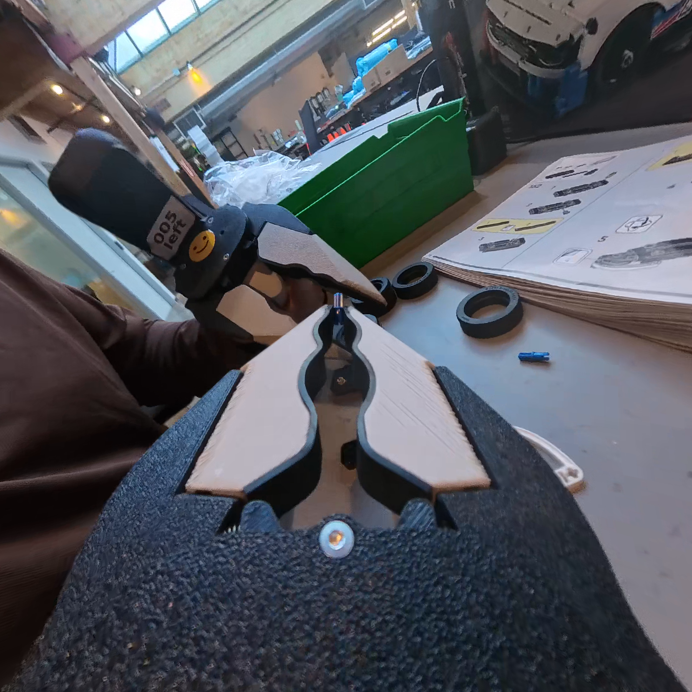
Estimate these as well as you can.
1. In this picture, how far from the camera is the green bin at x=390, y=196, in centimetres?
about 37.2 cm
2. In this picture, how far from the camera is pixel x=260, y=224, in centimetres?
about 20.9 cm
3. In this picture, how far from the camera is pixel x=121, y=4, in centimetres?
about 351.7 cm
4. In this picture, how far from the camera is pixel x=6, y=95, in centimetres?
about 340.6 cm
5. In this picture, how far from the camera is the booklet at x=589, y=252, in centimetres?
about 19.6 cm
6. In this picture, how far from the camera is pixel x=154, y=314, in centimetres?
about 416.5 cm
